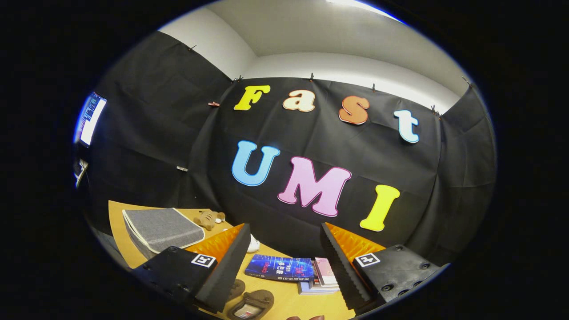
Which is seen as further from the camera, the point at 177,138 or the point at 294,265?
the point at 177,138

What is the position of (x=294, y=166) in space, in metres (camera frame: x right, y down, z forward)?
(0.031, 0.005, 0.882)

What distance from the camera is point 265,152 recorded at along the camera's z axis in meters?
0.96

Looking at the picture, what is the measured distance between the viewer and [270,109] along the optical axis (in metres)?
1.04

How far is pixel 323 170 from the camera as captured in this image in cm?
83.0

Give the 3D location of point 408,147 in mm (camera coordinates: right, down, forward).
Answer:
(763, -131, 691)

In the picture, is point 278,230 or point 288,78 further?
point 288,78

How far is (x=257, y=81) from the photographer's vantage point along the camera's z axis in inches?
46.55

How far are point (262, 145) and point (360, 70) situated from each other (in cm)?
124.9

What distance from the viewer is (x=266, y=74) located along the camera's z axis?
51.12 inches

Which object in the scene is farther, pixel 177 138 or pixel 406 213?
pixel 177 138

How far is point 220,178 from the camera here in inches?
41.27

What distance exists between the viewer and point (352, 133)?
2.706ft

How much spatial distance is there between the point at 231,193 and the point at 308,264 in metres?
0.75

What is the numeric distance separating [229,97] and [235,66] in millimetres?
654

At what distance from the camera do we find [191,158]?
3.630 ft

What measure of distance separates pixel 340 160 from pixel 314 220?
428 mm
